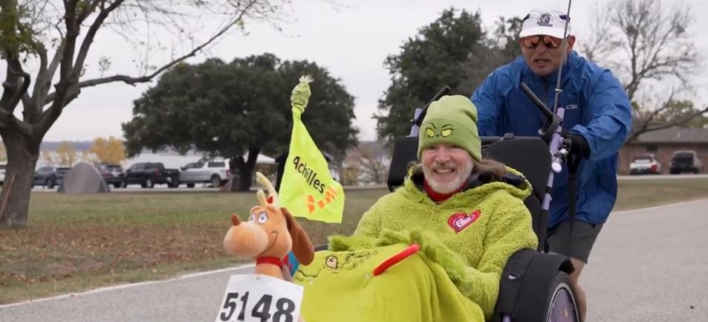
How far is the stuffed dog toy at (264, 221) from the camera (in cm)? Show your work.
Edge pixels: (234, 214), (306, 265)
Real size ≈ 27.6 cm
Size in the image = √((306 − 234)² + (265 − 214)²) = 88 px
Focal length ≈ 940 px
Distance = focal length × real size ÷ size in the image = 940 × 27.6 ÷ 88 = 294.8 cm
